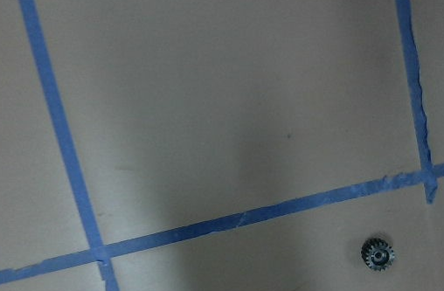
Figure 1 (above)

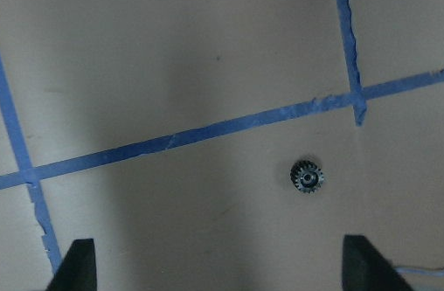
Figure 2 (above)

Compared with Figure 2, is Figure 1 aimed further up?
yes
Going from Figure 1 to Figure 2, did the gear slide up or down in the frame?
up
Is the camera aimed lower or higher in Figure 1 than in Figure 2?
higher
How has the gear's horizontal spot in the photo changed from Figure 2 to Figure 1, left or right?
right
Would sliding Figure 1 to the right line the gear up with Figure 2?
no
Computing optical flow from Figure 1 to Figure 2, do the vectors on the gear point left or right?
left
